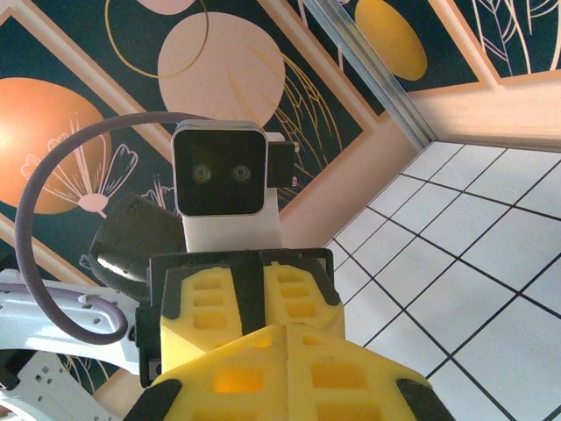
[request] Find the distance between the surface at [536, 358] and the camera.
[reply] 31.5 centimeters.
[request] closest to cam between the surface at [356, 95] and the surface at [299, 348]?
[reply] The surface at [299, 348].
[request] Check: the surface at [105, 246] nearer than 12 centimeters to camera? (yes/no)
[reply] No.
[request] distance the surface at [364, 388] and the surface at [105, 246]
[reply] 20.9 centimeters.
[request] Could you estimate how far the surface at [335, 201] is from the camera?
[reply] 79.5 centimeters.
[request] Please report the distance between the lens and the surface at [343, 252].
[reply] 68.7 centimeters.
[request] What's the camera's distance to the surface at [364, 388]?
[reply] 6.3 centimeters.
